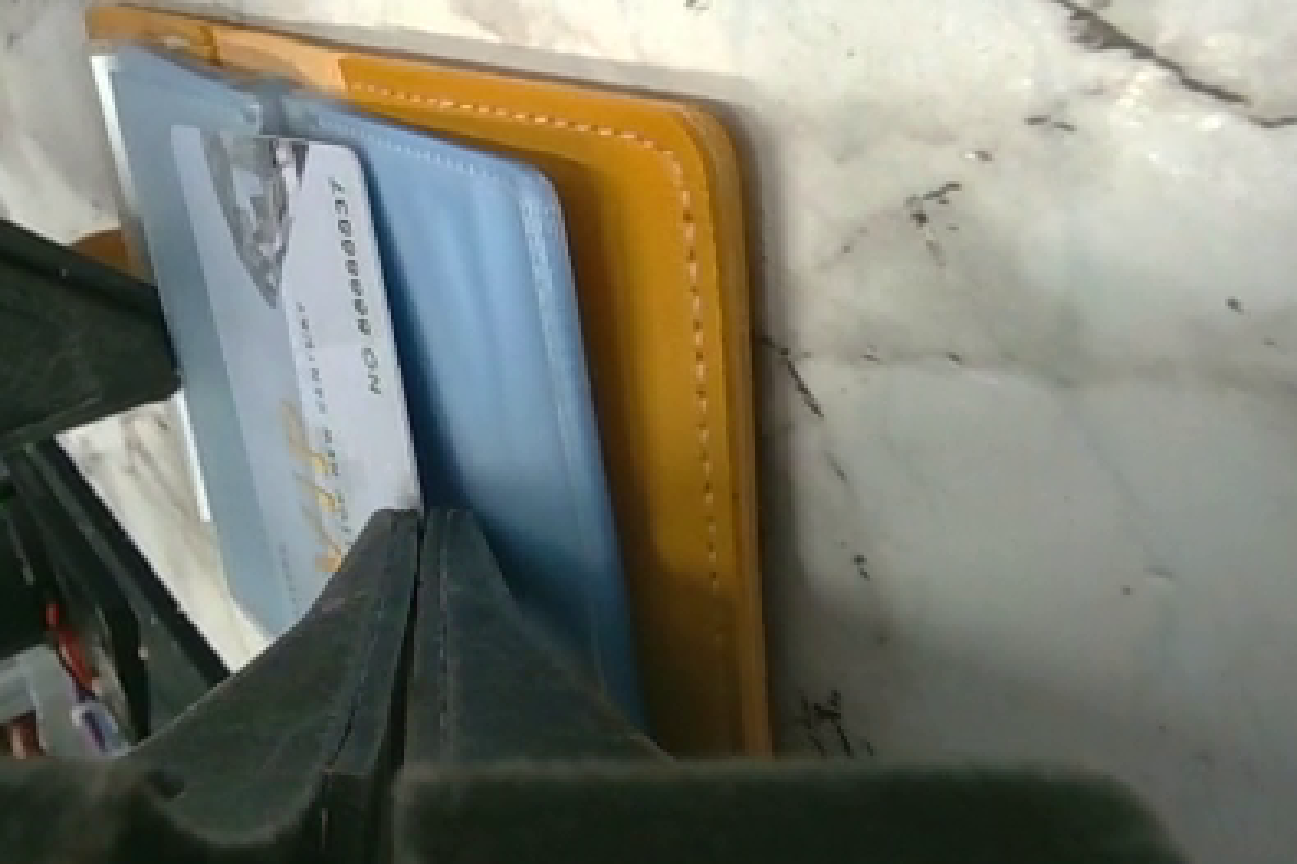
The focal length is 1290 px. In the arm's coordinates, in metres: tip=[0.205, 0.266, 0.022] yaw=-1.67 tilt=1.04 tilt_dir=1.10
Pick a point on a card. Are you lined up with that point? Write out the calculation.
Card: pixel (310, 363)
Spot straight below the gripper: (510, 506)
Offset right in the image ≈ -0.025 m
Offset up in the image ≈ 0.011 m
Image right, in the arm's axes = (cos(yaw), sin(yaw)) = (cos(-1.67), sin(-1.67)) = (-0.099, -0.995)
Image up, in the arm's axes = (-sin(yaw), cos(yaw)) = (0.995, -0.099)
Move = offset right · image right + offset up · image up = -0.025 · (-0.099, -0.995) + 0.011 · (0.995, -0.099) = (0.013, 0.024) m
New position = tip + move = (0.205, 0.266) + (0.013, 0.024) = (0.218, 0.290) m
Length of the move = √(0.013² + 0.024²) = 0.027 m
Lined up (within 0.02 m)? 0.027 ≥ 0.02, so no
